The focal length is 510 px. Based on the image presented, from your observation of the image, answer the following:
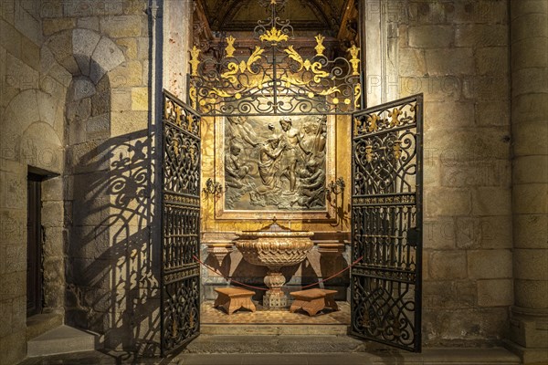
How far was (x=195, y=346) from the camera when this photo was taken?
4.52m

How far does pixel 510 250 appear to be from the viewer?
4.66 metres

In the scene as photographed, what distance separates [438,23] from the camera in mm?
4777

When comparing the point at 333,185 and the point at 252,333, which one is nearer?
the point at 252,333

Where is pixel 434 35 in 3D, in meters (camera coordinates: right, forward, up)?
(1.51, 4.77, 1.39)

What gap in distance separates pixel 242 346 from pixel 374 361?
3.78 ft

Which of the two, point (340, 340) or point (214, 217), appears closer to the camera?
point (340, 340)

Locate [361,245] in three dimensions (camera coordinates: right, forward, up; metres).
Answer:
(0.80, 4.66, -0.57)

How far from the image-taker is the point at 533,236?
175 inches

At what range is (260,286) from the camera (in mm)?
6617

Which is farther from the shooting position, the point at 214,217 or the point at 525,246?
the point at 214,217

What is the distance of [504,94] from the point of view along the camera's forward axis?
4730mm

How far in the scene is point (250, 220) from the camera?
22.1ft

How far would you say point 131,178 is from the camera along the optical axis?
465 cm

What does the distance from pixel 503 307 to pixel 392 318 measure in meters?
1.11

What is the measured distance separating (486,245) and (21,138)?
4270 millimetres

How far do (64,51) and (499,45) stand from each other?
4.11m

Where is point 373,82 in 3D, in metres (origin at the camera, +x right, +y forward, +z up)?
(0.93, 4.74, 0.94)

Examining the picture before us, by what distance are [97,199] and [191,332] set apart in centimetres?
152

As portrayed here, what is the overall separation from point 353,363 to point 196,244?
176 centimetres

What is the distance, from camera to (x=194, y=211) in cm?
464
